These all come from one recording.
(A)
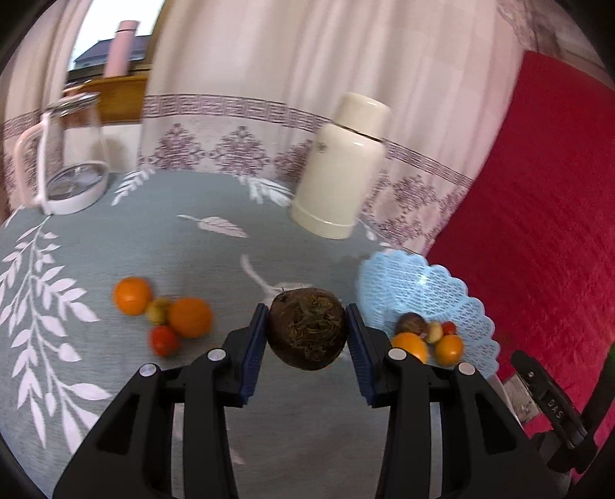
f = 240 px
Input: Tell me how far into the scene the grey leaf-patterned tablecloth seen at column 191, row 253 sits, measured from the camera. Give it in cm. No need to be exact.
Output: 27 cm
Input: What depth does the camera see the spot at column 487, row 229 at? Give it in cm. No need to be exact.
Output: 84 cm
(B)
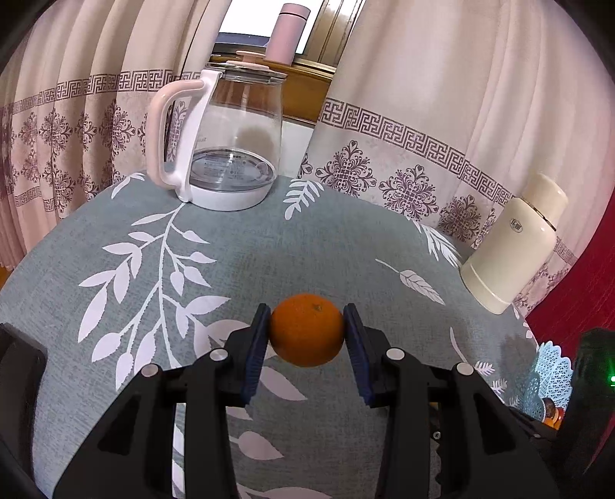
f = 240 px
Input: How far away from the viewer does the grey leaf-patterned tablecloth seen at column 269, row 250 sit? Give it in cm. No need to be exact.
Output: 26 cm
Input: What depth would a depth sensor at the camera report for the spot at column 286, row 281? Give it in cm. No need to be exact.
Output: 23 cm
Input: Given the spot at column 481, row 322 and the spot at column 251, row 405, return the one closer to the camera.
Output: The spot at column 251, row 405
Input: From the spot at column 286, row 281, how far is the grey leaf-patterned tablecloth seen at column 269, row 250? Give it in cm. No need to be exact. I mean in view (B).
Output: 5 cm
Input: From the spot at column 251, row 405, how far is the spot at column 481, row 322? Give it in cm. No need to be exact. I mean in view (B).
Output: 33 cm
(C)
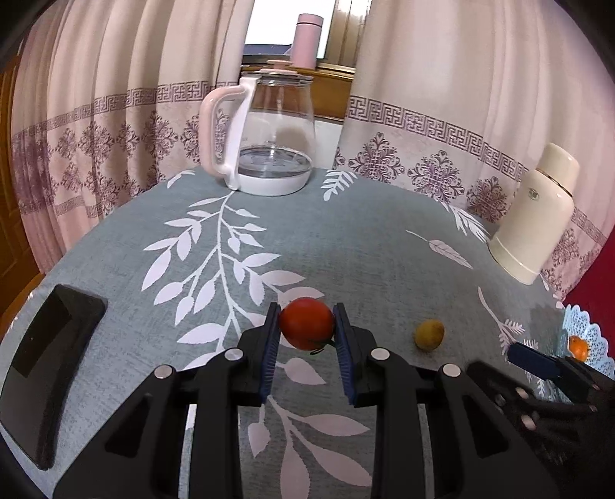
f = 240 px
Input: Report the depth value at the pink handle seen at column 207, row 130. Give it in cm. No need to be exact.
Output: 25 cm
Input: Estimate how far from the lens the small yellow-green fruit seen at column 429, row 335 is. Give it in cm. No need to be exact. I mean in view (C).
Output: 16 cm
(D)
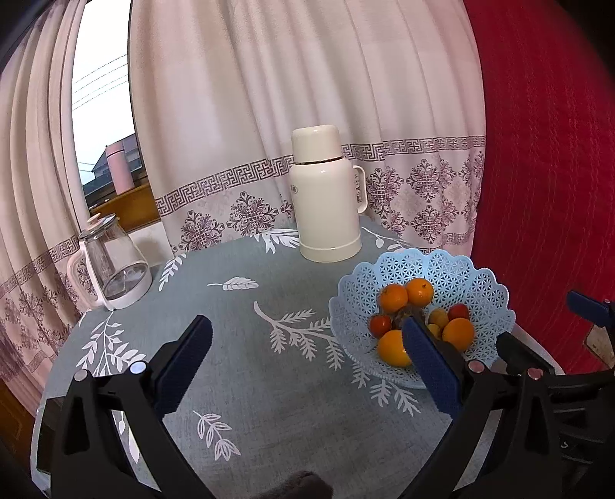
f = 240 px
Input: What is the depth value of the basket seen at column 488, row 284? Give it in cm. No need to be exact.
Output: 23 cm
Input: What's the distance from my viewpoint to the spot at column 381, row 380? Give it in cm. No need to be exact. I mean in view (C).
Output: 7 cm
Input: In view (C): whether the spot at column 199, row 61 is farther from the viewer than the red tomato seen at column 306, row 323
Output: Yes
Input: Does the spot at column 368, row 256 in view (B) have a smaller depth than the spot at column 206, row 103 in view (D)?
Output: Yes
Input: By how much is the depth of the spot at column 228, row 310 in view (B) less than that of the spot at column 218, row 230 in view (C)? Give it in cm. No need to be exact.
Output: 7 cm
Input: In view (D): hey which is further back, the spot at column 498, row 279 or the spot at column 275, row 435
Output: The spot at column 498, row 279
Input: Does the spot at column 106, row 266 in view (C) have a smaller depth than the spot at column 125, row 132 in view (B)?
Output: Yes
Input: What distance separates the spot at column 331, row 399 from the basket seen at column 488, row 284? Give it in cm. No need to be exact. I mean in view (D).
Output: 23 cm
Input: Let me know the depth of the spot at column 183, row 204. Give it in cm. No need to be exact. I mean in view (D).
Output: 57 cm
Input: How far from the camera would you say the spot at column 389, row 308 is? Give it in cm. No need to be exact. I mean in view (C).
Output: 21 cm
